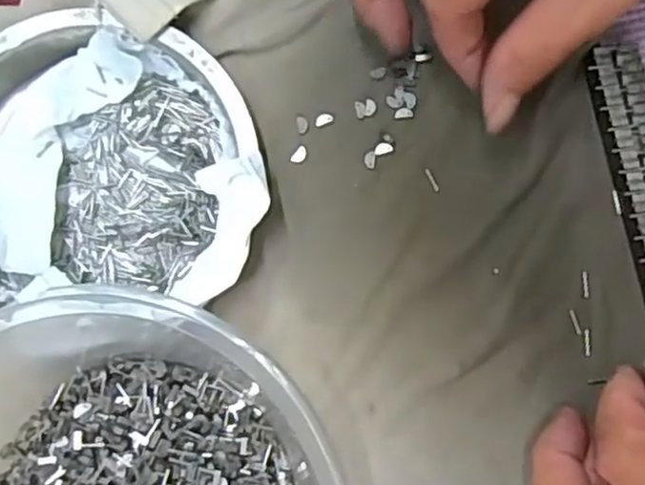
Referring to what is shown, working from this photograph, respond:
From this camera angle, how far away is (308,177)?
0.264 meters

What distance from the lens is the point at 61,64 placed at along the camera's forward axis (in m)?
0.267

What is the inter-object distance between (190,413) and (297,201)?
0.278ft

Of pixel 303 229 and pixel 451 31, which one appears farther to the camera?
pixel 303 229

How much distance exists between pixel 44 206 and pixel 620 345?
0.704 ft

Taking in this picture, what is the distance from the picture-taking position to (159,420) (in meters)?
0.244

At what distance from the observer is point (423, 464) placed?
0.803 feet

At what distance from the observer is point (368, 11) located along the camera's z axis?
23.5 centimetres

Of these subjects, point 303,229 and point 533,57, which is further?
point 303,229

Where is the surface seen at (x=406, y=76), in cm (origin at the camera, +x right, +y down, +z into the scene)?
(3.2, -6.3, 26.7)

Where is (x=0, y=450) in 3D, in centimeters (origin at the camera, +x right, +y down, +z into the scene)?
(-11.0, 7.1, 24.0)

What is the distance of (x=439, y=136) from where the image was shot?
0.263 m

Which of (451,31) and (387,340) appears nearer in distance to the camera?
(451,31)

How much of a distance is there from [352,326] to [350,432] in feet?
0.118

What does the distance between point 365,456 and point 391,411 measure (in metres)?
0.018

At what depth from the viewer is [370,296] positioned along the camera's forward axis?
253 millimetres

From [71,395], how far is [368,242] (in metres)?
0.117

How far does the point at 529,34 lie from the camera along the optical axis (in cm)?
22.0

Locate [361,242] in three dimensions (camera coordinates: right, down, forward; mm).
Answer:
(14, 0, 258)

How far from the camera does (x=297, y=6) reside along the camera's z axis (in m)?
0.268

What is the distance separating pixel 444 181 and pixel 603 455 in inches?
4.18
